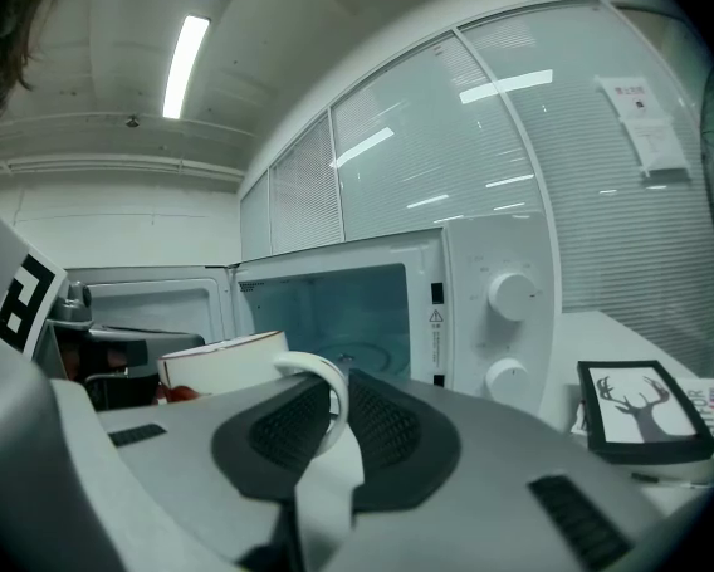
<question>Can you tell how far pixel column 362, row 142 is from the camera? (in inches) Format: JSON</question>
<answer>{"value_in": 41.2}</answer>
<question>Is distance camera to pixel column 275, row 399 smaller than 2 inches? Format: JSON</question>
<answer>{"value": false}</answer>
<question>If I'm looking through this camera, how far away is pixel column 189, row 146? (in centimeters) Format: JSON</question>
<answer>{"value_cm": 178.4}</answer>
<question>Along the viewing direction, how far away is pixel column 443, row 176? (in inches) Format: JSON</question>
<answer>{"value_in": 31.2}</answer>
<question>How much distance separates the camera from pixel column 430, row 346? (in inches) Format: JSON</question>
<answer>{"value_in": 7.8}</answer>
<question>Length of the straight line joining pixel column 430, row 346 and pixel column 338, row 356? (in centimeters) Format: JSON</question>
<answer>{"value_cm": 23.8}</answer>
